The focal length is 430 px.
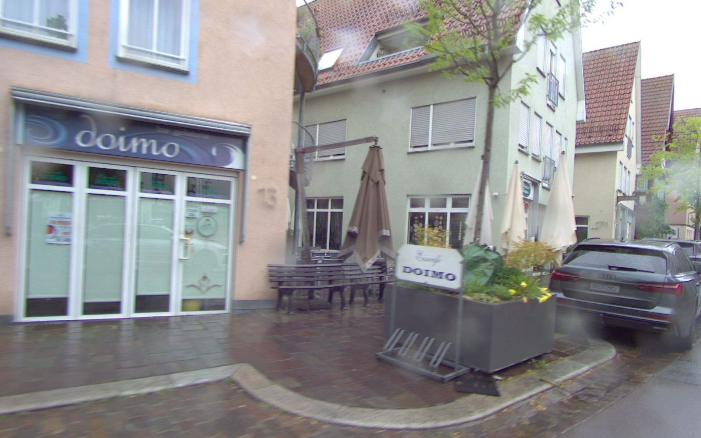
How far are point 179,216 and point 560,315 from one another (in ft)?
19.7

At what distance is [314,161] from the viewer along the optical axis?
16.8 m

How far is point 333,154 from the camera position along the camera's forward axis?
16335 mm

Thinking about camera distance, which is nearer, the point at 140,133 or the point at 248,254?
the point at 140,133

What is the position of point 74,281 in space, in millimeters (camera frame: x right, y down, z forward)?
(-3976, 862, 5915)

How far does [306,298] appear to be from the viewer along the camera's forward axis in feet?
24.1

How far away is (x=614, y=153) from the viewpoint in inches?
862

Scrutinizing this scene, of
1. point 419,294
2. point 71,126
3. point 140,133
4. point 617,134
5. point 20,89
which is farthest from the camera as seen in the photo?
point 617,134

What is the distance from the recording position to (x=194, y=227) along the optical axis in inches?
269

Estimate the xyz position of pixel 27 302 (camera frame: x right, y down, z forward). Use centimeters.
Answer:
(-445, 110, 562)

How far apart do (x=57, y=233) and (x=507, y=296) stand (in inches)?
239

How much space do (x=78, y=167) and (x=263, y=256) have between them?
3019 millimetres

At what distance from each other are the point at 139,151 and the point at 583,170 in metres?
22.0

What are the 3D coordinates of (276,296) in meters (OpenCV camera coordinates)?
(-1.31, 1.30, 7.38)

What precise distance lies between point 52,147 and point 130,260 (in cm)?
184

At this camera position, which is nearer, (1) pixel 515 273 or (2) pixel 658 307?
(1) pixel 515 273

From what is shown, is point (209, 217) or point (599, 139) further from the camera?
point (599, 139)

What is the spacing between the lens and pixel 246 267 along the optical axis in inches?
278

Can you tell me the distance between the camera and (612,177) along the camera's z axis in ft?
72.1

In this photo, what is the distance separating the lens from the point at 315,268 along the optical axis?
7667mm

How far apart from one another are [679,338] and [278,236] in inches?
231

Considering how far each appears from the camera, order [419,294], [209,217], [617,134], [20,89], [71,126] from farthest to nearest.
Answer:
[617,134], [209,217], [71,126], [20,89], [419,294]

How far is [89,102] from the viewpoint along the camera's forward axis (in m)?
5.76
